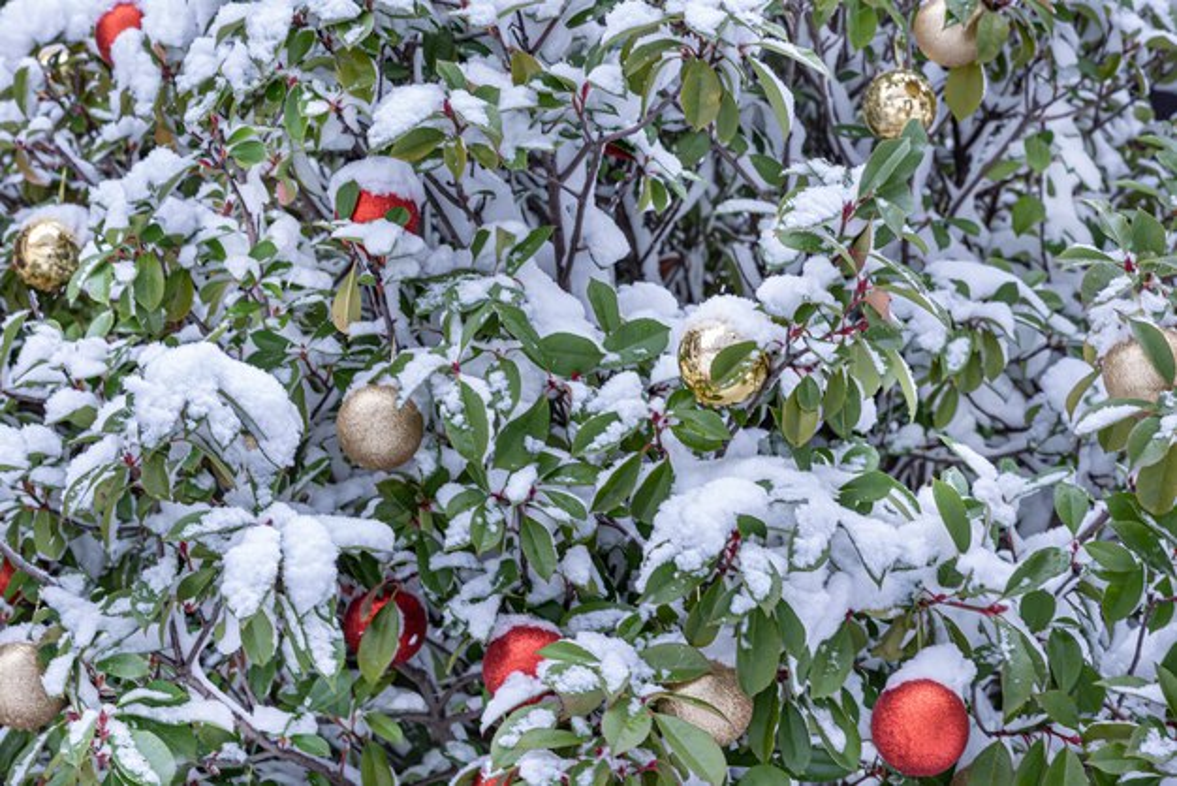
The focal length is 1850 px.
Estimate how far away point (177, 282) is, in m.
1.57
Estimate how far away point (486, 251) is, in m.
1.50
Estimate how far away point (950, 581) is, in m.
1.32
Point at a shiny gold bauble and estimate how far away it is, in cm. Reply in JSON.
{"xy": [706, 354], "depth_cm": 131.7}
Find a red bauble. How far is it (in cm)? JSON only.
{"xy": [920, 728], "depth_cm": 130.8}
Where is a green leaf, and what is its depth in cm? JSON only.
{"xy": [1016, 670], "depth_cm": 127.3}
